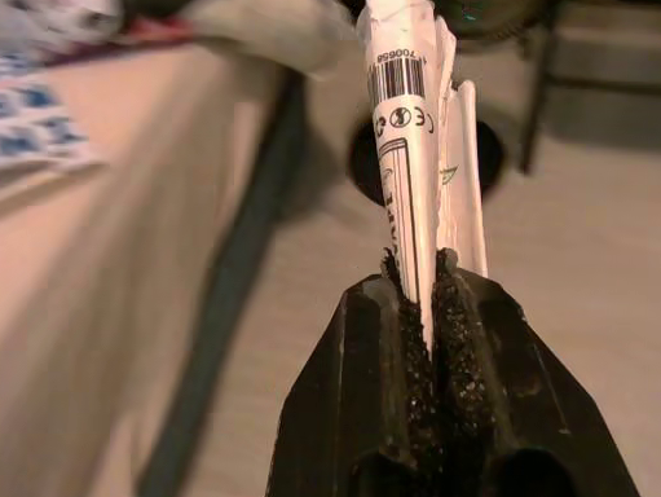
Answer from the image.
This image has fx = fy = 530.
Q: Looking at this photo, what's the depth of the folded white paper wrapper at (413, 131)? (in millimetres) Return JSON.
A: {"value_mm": 105}
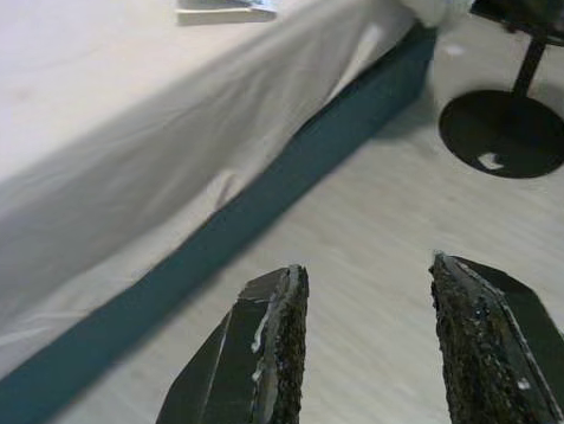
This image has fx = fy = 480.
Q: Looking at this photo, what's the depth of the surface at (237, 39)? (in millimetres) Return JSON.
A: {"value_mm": 739}
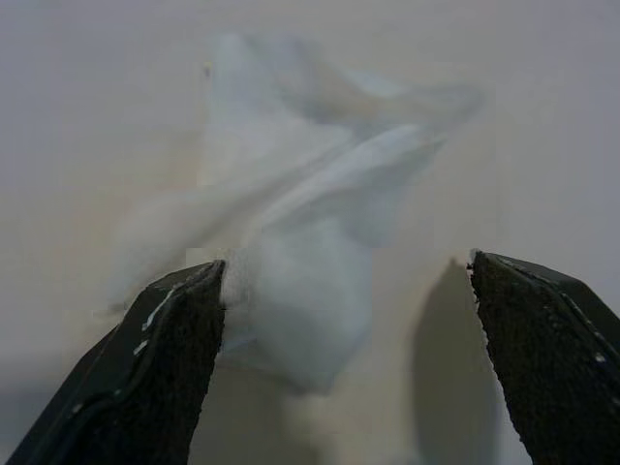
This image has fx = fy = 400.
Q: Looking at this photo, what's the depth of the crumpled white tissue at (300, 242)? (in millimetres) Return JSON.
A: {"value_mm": 98}
